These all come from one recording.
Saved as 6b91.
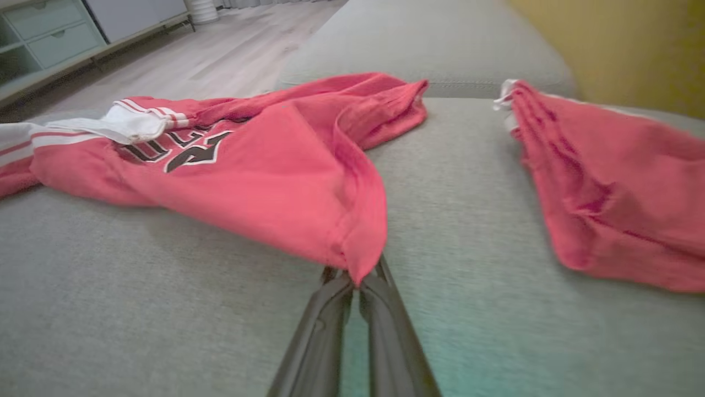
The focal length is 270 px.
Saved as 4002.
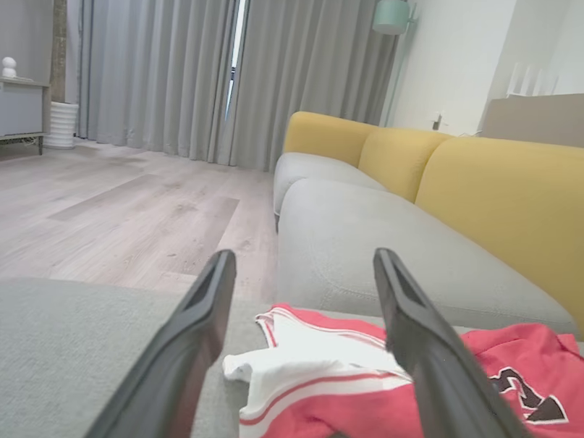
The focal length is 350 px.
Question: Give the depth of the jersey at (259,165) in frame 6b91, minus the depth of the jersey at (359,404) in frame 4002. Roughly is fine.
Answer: -7 centimetres

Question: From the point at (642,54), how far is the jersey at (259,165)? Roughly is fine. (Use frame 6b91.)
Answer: 54 centimetres

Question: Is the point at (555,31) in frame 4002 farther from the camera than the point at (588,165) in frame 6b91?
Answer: yep

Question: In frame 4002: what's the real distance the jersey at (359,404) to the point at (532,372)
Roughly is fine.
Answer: 23 centimetres

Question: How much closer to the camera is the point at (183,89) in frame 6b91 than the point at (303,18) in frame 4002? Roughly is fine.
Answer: 191 centimetres

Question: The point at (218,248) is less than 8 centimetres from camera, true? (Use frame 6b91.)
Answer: nope

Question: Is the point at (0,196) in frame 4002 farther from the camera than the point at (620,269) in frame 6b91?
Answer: yep

